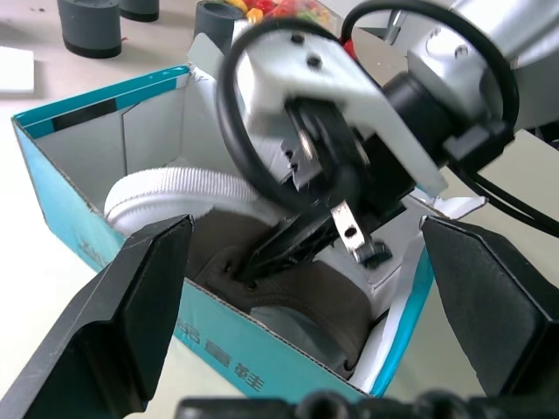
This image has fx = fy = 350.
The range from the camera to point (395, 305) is 17.0 cm.
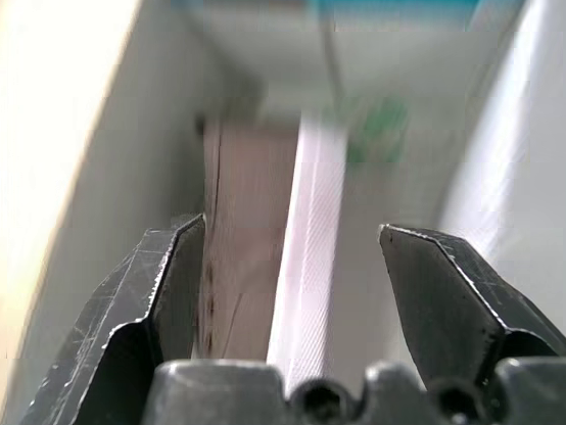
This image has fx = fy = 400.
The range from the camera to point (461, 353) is 7.1 cm.
